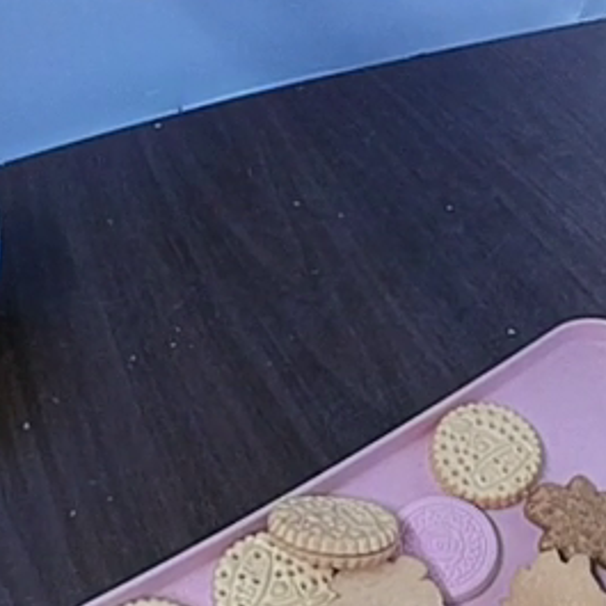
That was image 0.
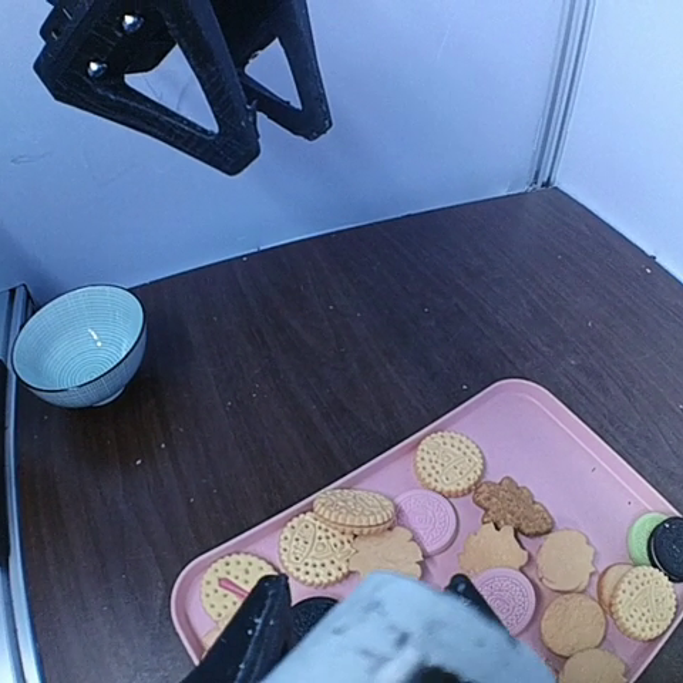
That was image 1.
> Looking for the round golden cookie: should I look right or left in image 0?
right
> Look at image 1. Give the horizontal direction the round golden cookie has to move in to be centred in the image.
left
